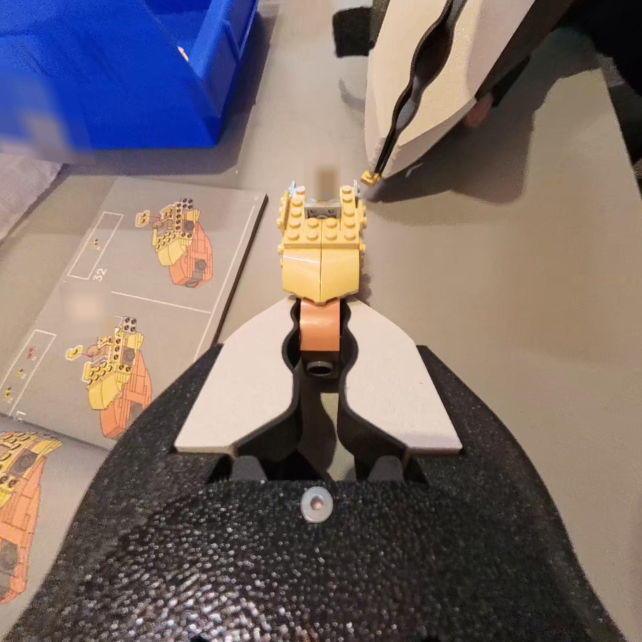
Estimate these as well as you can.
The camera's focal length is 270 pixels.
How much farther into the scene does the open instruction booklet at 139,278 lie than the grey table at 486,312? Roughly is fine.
Looks like 3 centimetres.
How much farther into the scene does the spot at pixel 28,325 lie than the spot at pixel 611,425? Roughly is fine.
Looks like 5 centimetres.
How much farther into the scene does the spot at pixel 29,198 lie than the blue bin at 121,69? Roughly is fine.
Looks like 5 centimetres.
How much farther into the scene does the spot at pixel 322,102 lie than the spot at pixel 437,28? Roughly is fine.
Looks like 9 centimetres.
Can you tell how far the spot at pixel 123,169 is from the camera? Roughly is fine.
Roughly 22 centimetres from the viewpoint.
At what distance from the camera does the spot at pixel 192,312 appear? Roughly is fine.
Estimated at 17 centimetres.
